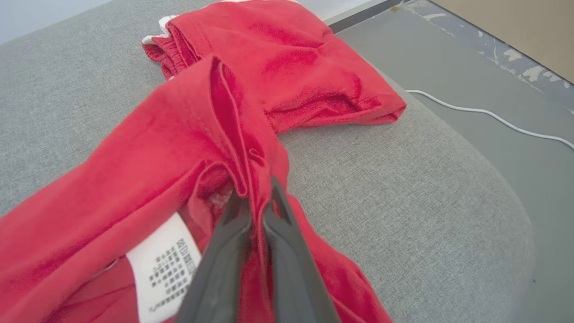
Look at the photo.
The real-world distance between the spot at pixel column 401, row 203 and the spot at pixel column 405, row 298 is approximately 63 mm.
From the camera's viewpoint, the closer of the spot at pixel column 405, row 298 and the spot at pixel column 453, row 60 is the spot at pixel column 405, row 298.
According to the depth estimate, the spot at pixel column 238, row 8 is 230 mm from the camera.
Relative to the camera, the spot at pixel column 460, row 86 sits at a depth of 743 mm.
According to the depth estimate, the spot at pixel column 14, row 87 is 214 mm from the camera.
